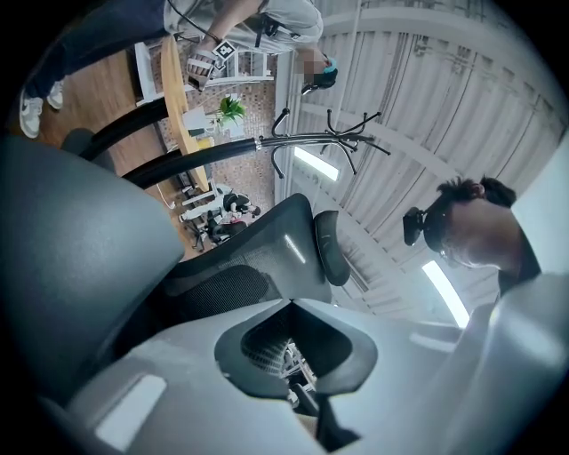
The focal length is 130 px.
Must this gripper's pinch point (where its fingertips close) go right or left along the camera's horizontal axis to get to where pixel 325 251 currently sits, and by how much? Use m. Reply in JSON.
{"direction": "right", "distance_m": 0.142}

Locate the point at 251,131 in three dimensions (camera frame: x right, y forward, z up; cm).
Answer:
(-72.3, 227.9, 197.0)

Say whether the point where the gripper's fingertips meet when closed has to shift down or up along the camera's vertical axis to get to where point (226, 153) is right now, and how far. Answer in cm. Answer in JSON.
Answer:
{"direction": "up", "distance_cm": 29.0}

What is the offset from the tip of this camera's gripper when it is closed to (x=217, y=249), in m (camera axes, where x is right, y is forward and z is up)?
(-0.166, 0.171, 0.009)

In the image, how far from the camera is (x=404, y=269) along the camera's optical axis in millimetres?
1769

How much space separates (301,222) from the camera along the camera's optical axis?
43.8 cm

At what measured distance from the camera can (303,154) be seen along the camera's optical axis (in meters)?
2.084

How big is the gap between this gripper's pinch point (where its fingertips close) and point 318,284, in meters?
0.450

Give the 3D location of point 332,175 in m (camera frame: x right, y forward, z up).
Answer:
(0.629, 1.772, 0.768)

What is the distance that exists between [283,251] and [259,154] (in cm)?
294.9

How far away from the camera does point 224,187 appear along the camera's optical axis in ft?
9.022

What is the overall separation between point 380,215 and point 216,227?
2677mm

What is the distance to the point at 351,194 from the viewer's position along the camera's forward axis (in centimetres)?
224.8

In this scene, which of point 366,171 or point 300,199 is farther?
point 366,171

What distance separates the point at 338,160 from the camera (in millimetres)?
2177

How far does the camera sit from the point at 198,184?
539 millimetres

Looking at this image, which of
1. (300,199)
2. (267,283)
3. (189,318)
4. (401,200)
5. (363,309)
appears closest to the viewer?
(189,318)

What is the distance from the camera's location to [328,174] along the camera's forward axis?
5.972ft

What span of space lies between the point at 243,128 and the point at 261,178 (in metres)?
1.224

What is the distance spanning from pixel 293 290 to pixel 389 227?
2.135m

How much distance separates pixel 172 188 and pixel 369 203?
125.63 inches

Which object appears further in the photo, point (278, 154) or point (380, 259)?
point (278, 154)

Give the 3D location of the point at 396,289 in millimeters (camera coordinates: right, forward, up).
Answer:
(1877, 1840, -1033)

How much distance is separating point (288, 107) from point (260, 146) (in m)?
2.757

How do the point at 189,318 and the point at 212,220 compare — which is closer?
the point at 189,318

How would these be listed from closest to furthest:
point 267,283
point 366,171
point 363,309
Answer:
point 267,283, point 366,171, point 363,309

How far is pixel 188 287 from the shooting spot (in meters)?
0.240
